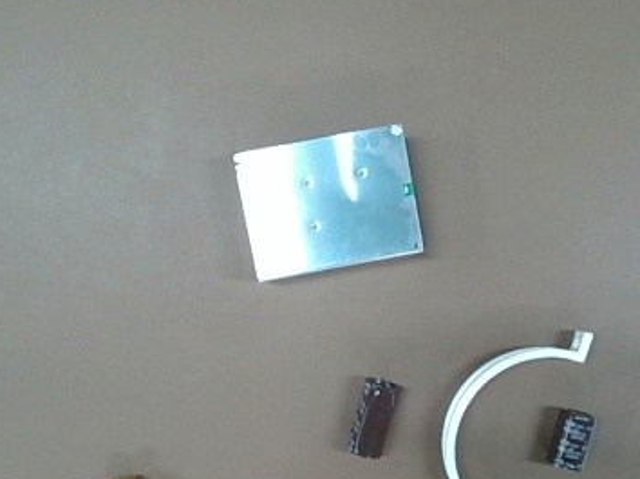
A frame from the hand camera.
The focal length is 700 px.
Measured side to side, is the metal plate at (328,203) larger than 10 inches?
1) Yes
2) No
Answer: 2) No
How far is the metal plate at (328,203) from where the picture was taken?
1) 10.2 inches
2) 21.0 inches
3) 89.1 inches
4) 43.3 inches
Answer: 2) 21.0 inches
